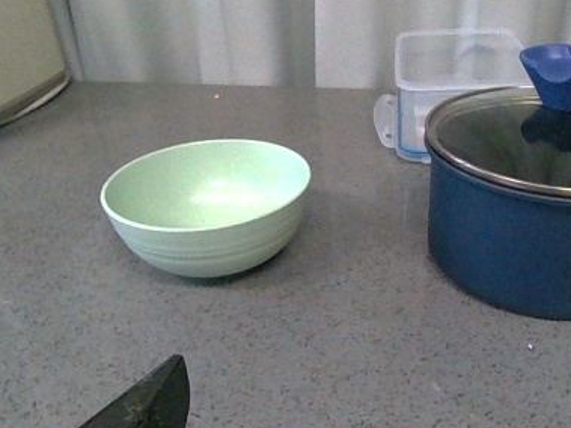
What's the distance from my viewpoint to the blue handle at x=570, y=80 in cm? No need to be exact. about 33 cm
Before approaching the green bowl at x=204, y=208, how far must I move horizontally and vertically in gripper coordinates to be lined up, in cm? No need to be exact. 13 cm left; 13 cm down
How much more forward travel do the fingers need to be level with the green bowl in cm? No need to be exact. about 32 cm
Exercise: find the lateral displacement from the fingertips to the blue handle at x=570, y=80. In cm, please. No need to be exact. 10 cm right
